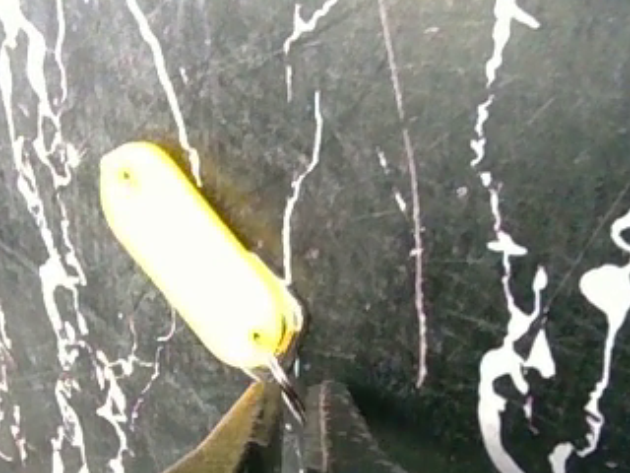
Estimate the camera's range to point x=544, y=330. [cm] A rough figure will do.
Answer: Approx. 11 cm
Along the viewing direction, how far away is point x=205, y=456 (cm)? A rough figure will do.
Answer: Approx. 10 cm
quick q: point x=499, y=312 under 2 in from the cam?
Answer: No
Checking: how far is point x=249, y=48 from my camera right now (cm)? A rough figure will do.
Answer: Approx. 14 cm
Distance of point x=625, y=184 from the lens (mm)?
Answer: Approx. 99 mm
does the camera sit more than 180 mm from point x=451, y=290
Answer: No
